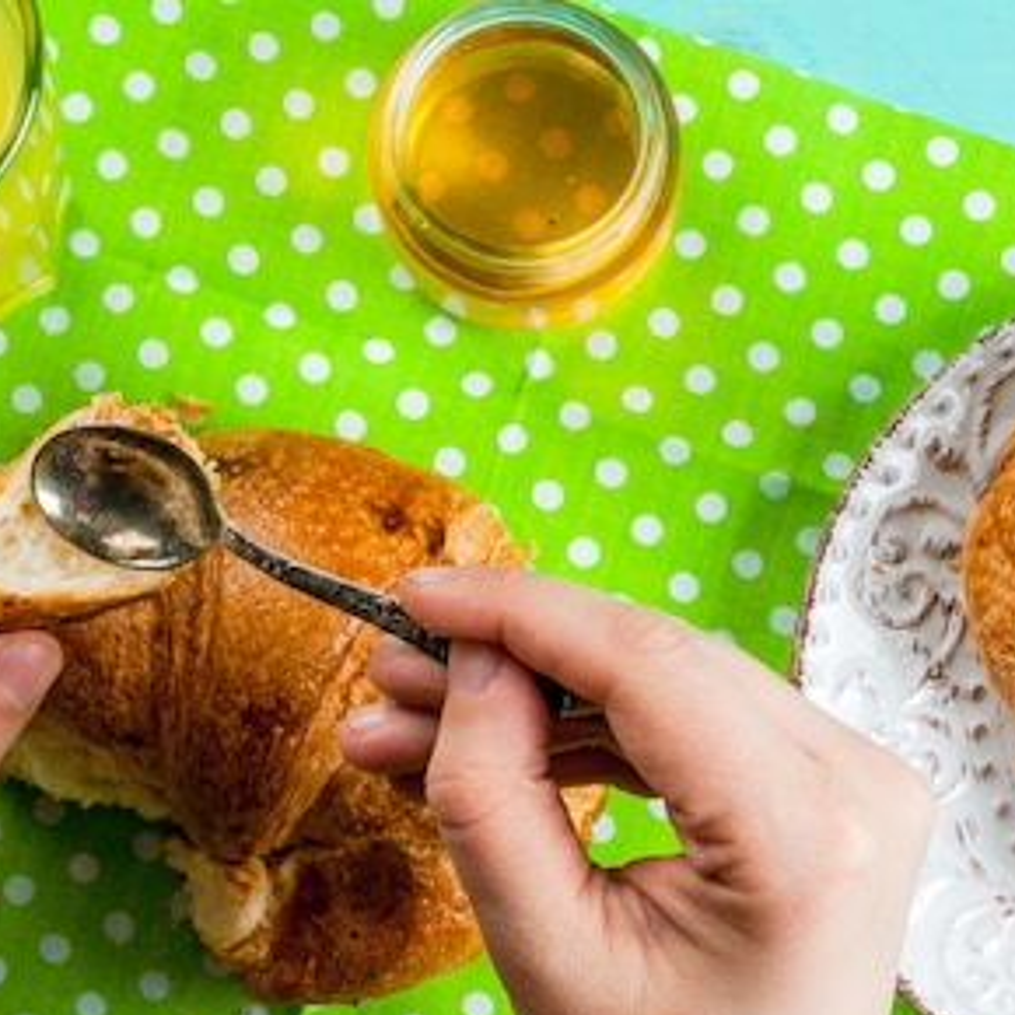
Operator: Is the metal spoon at pixel (187, 523) or is the spot at (327, 187) the farther one from the camera?
1. the metal spoon at pixel (187, 523) 2. the spot at (327, 187)
Robot: 2
Operator: I want to know how far the croissant at pixel (229, 694) is from the camera.
1. 1033 millimetres 2. 1886 millimetres 3. 3445 millimetres 4. 565 millimetres
Robot: 4
Operator: Less than 800 millimetres from the camera: is that where the scalloped plate rim at pixel (827, 572) is?
1. No 2. Yes
Robot: 2
Operator: how far the croissant at pixel (229, 694) from the spot at (866, 589)
1. 61 millimetres 2. 132 millimetres
Robot: 2
